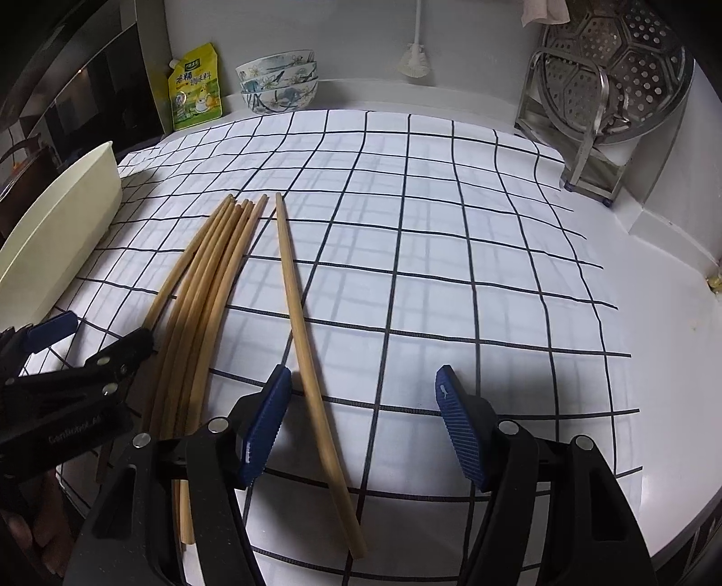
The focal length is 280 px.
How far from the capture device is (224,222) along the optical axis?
7.22 inches

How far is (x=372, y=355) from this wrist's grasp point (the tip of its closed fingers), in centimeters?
1.4

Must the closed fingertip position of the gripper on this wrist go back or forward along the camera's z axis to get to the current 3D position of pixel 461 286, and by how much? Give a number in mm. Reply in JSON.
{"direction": "forward", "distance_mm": 23}

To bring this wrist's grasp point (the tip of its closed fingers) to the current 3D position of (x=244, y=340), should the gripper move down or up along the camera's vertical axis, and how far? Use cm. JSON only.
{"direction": "up", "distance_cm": 1.9}

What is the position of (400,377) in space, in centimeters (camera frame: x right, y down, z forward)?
(1.7, 3.2, 12.4)

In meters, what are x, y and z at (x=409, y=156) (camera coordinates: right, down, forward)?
(0.047, -0.150, 0.243)

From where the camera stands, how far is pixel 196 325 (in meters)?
0.134

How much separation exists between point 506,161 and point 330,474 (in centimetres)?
30.6

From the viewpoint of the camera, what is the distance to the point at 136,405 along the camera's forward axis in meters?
0.109

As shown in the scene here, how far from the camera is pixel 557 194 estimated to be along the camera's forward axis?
219mm

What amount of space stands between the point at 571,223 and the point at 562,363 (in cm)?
15.0

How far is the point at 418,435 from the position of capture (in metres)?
0.108

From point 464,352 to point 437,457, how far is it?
0.174ft

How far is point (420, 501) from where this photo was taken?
91 mm

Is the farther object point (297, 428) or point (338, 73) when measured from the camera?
point (338, 73)

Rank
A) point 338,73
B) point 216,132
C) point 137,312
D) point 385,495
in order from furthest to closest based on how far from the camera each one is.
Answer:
point 338,73
point 216,132
point 137,312
point 385,495

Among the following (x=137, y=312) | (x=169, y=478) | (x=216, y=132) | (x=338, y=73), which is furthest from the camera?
(x=338, y=73)

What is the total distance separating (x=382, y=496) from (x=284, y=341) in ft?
0.283

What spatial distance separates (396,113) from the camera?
0.248m

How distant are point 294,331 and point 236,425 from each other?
6.6 cm

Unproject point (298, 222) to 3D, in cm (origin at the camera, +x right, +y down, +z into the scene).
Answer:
(-4.5, -6.0, 18.5)

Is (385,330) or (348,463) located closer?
(348,463)

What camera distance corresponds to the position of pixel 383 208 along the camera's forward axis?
193mm

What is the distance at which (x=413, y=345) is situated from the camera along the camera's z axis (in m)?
0.133

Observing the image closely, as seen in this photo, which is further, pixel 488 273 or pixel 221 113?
pixel 221 113

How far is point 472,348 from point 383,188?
5.74 inches

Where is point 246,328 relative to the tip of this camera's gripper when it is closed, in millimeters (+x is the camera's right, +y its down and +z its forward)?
(-63, -25, 9)
